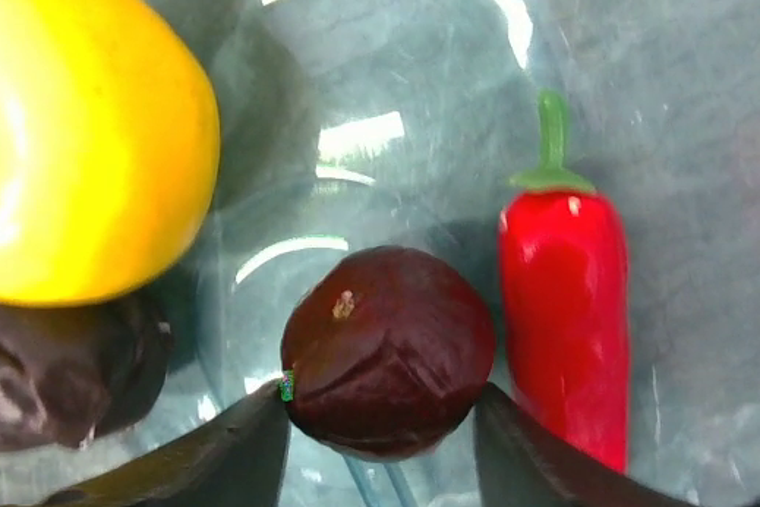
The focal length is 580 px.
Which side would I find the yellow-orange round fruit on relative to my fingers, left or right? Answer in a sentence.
In this image, the yellow-orange round fruit sits on the gripper's left.
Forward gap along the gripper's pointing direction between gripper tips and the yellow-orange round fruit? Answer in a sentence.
In the pointing direction, the distance still to close between the jaws and the yellow-orange round fruit is 1.2 centimeters.
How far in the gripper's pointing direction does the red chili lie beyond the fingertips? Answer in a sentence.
The fingertips would come level with the red chili after a forward move of 0.6 centimeters.
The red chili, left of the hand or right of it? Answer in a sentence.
From the hand's current position, the red chili is to the right.
